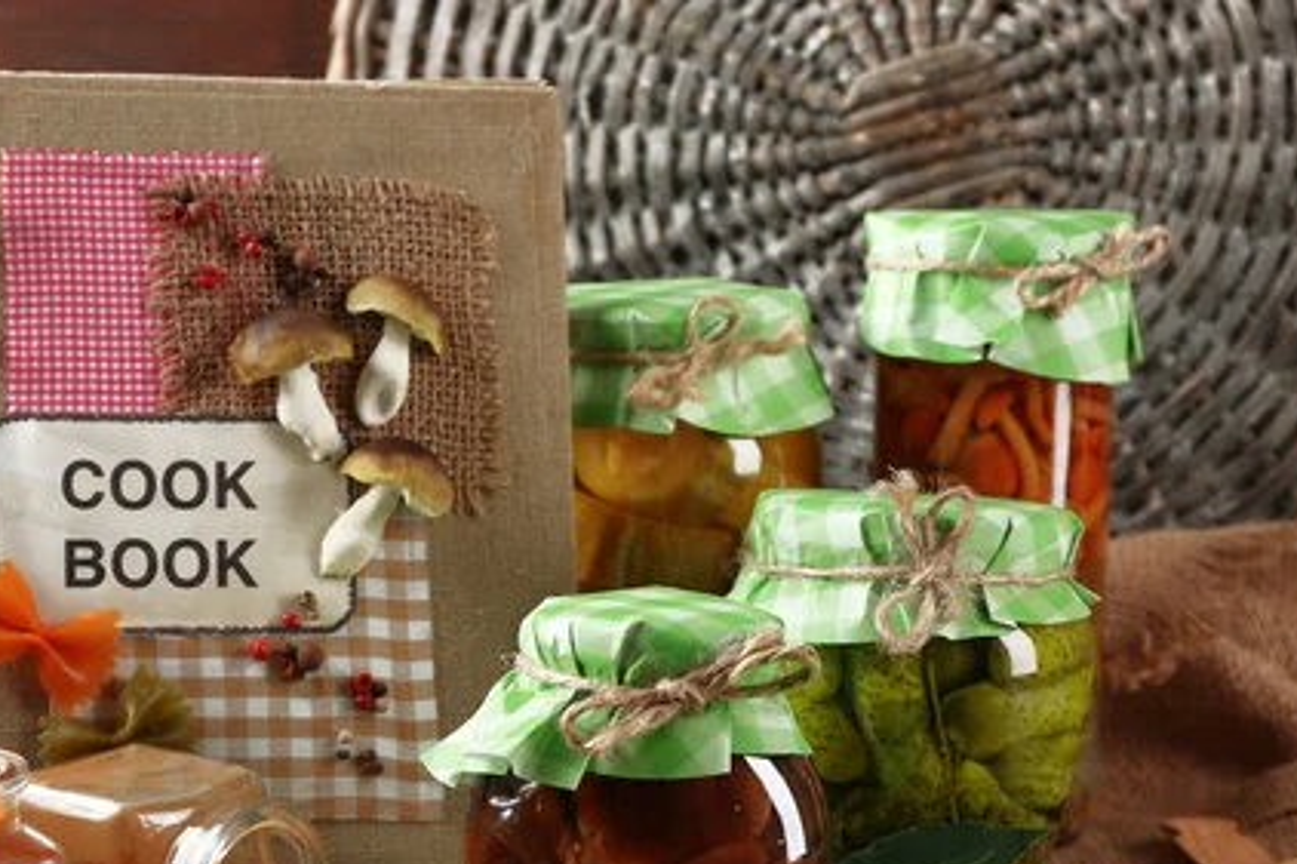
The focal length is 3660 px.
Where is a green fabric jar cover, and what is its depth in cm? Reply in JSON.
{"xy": [640, 668], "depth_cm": 87.9}
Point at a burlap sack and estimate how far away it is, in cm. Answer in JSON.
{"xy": [1289, 690], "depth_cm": 115.8}
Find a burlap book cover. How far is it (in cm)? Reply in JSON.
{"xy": [161, 392], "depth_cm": 99.0}
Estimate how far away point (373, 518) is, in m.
0.995
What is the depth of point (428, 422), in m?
1.002
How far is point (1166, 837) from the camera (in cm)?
108.4
